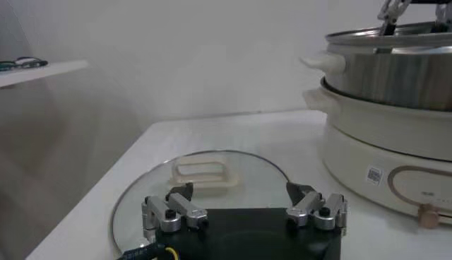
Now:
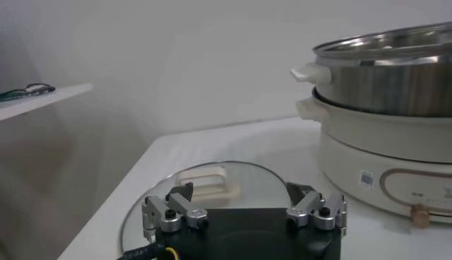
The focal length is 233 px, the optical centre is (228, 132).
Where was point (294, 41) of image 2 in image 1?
[301, 30]
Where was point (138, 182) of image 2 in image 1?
[131, 167]
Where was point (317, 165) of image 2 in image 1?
[319, 159]
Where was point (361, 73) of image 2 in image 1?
[377, 61]
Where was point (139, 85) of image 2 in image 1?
[137, 66]
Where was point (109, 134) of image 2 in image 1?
[103, 116]
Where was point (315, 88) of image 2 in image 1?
[324, 78]
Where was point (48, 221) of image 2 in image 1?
[37, 202]
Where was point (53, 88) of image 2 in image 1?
[45, 62]
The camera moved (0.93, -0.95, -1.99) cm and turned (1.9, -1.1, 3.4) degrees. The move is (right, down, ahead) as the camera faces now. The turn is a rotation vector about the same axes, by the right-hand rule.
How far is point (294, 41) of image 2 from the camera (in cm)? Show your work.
In image 1: (301, 30)
Lens distortion: small
Without the rotation = (301, 30) rotated by (-1.9, 1.1, -3.4) degrees = (299, 34)
Parallax in y = 34 - 41 = -7 px, too small to triangulate
Depth ≈ 64.6 cm
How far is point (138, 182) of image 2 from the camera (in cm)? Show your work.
In image 1: (131, 167)
Lens distortion: small
Without the rotation = (131, 167) rotated by (-1.9, 1.1, -3.4) degrees = (138, 180)
Parallax in y = 180 - 182 = -2 px, too small to triangulate
Depth ≈ 51.2 cm
